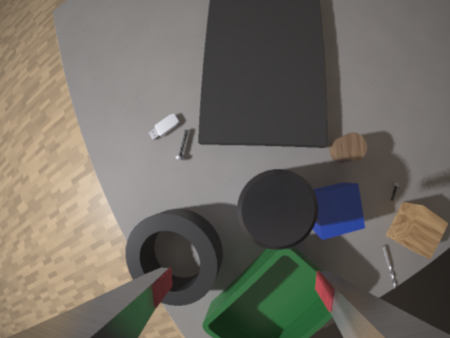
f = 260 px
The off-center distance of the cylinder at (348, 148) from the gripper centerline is 11.4 cm right.
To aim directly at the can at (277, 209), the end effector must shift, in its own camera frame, up.
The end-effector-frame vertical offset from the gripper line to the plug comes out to 11.9 cm up.
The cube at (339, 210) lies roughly 17.6 cm from the fingertips.
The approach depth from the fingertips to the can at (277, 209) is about 7.6 cm.
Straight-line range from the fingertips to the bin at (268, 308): 23.4 cm.
